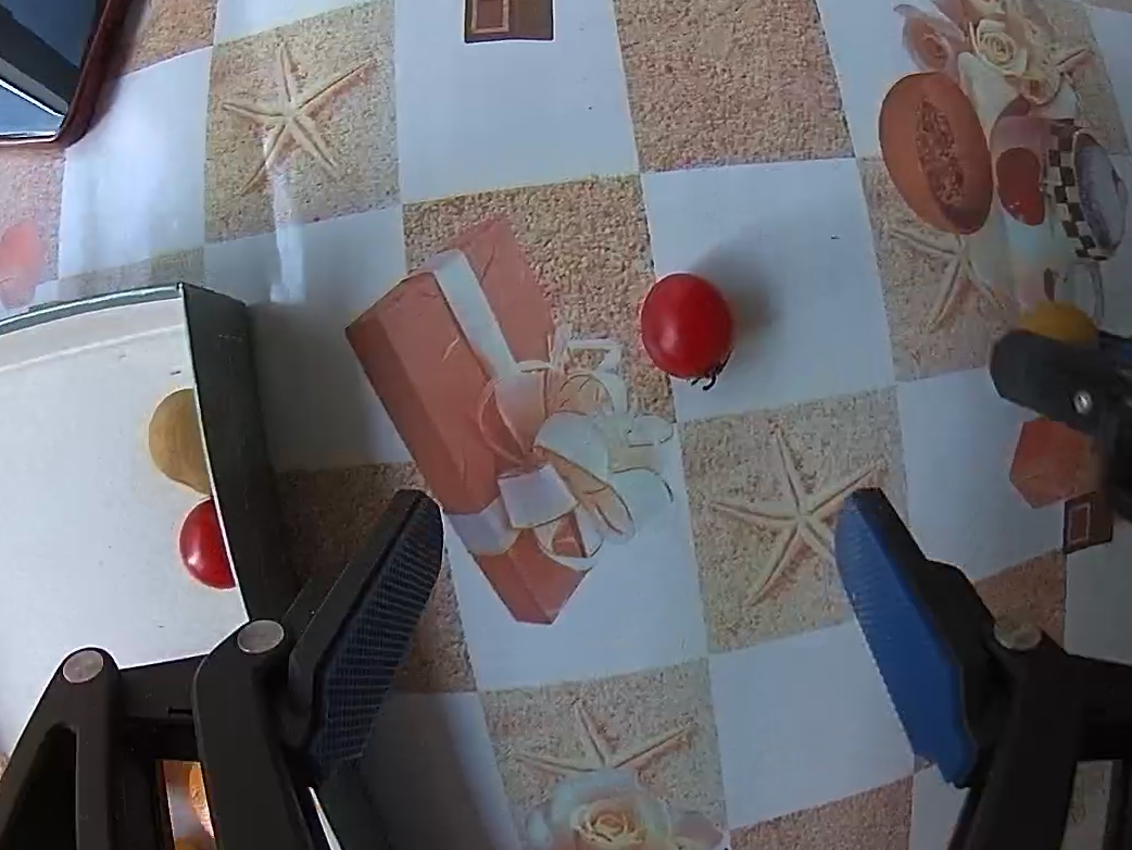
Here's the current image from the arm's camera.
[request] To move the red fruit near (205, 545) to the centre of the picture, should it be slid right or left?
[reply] right
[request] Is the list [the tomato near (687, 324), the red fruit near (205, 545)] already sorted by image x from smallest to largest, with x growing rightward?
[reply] no
